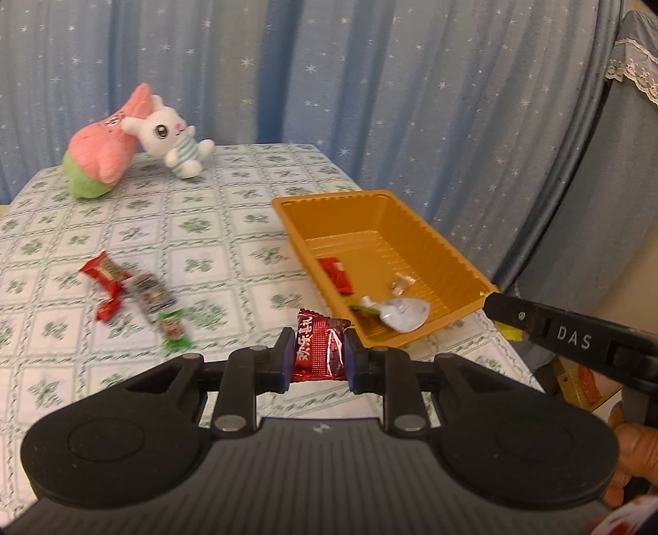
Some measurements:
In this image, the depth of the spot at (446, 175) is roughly 0.968 m.
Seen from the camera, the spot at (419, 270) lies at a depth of 0.440 m.
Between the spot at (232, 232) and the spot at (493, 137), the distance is 0.988 m.
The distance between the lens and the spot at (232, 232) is 0.442 m.
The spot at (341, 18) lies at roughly 0.607 m from the camera.
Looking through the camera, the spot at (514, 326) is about 0.147 m away.
